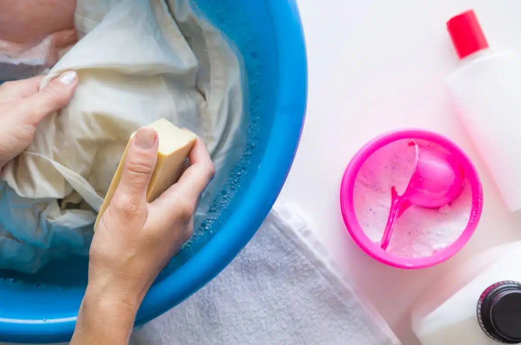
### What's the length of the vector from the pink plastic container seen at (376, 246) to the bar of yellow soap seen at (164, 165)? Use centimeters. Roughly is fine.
20 centimetres.

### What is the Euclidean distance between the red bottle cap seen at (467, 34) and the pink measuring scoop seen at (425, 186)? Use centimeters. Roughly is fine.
14 centimetres.

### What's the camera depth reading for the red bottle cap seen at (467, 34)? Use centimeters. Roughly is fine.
61 centimetres.

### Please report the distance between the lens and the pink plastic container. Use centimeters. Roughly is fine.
59 centimetres.

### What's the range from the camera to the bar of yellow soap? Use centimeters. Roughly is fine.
50 centimetres.

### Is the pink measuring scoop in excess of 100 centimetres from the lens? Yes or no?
No.

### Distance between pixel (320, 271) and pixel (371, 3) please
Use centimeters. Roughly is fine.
25 centimetres.

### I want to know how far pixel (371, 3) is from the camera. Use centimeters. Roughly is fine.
63 centimetres.

